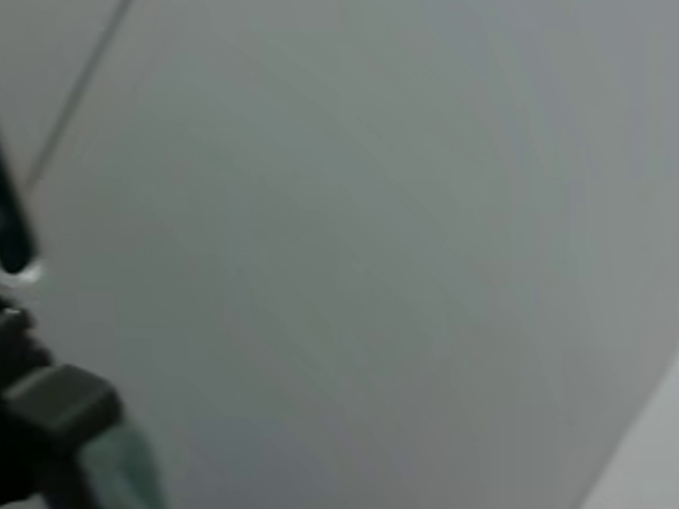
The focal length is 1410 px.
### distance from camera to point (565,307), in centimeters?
82.1 centimeters

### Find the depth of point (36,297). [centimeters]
72.3 centimeters

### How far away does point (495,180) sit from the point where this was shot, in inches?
30.8 inches

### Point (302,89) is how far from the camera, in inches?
28.8 inches

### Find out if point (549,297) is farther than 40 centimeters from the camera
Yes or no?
yes

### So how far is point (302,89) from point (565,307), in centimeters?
21.1 centimeters

